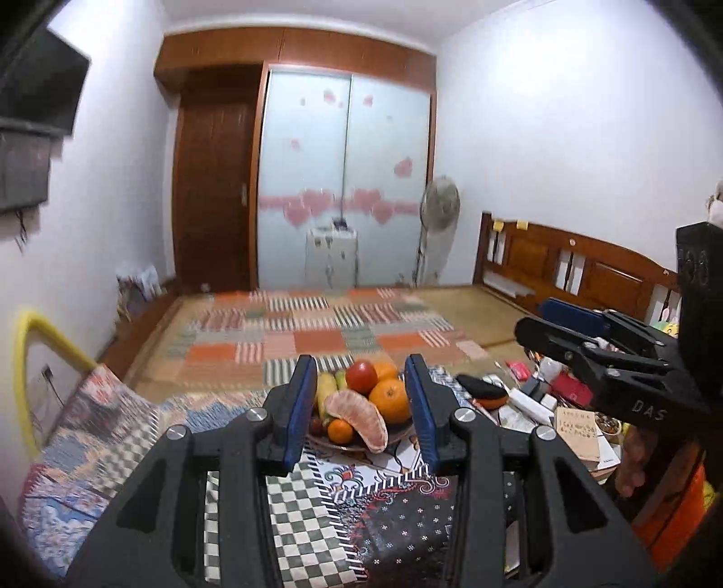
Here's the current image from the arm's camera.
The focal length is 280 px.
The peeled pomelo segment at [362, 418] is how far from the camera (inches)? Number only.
13.0
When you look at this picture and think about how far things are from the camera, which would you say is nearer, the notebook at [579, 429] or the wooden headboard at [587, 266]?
notebook
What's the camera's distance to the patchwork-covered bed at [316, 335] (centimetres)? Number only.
104.3
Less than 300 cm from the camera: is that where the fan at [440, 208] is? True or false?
true
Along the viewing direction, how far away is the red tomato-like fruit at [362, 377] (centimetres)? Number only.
38.2
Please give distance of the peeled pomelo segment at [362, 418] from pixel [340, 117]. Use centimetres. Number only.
231.8
